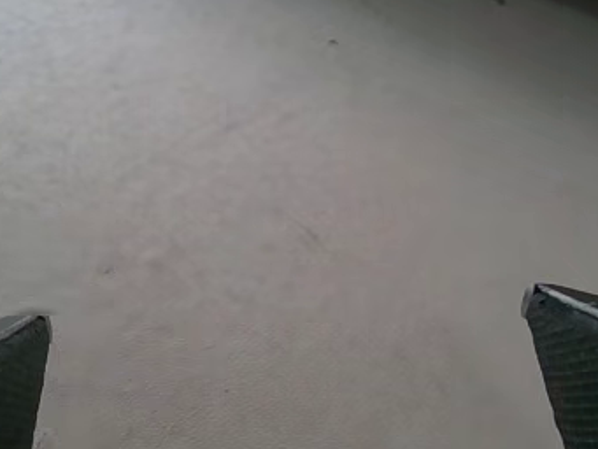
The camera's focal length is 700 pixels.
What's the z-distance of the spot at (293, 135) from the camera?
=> 174 mm
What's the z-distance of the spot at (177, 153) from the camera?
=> 163 mm
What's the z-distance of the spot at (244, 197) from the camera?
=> 158 mm
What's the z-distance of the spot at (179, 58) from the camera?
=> 186 mm
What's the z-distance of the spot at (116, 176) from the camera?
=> 155 mm
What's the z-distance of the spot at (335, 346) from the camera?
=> 135 mm
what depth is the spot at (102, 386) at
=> 120 mm
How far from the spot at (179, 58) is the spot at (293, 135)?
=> 39 mm
